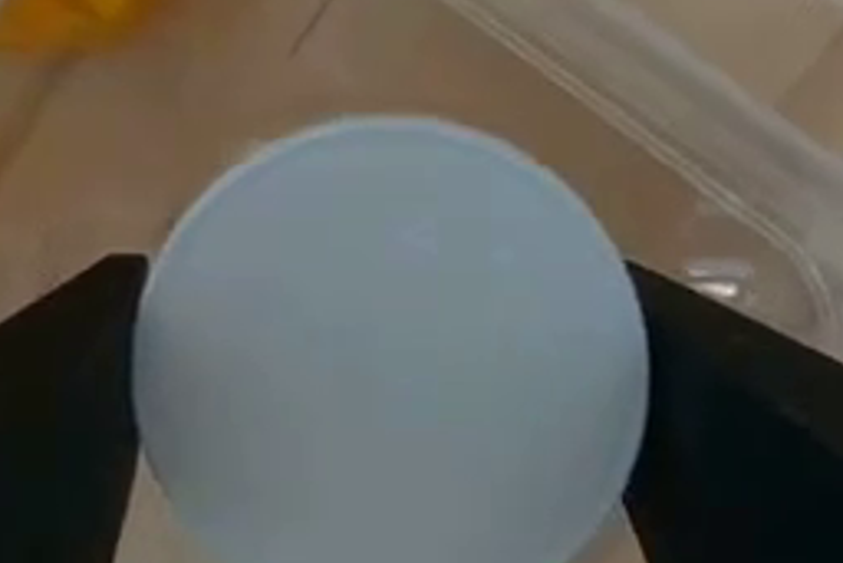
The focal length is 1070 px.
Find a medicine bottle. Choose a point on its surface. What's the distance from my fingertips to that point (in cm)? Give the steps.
Where the fingertips would meet: at (386, 322), depth ≈ 11.0 cm
Medicine bottle: at (386, 367), depth ≈ 9.0 cm
Forward = object depth - fingertip depth = 9.0 - 11.0 = -2.0 cm
Right of the fingertips ≈ -0.2 cm
Down from the fingertips ≈ 0.1 cm
Distance = √(forward² + right² + down²) = √((-2.0)² + (-0.2)² + 0.1²) = 2.0 cm
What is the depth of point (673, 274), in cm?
15.7
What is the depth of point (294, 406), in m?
0.091
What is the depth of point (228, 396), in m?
0.092
